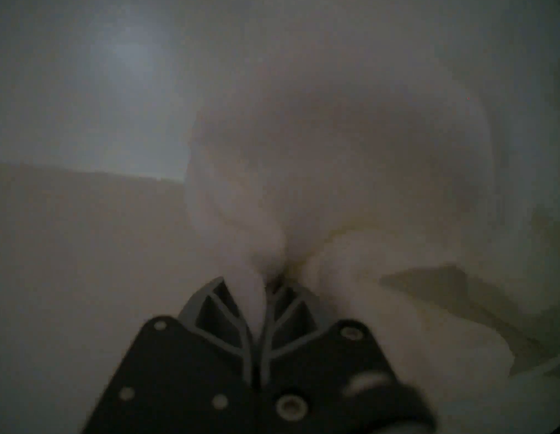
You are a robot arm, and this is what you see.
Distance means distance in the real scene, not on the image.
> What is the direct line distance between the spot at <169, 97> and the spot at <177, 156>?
The distance is about 90 mm.
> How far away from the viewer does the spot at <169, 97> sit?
Depth: 356 mm.
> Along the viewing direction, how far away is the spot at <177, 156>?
The camera is 396 mm from the spot at <177, 156>.
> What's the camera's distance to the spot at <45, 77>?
303 mm.
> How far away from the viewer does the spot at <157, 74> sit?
Looks like 339 mm.
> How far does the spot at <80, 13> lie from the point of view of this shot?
Estimated at 277 mm.
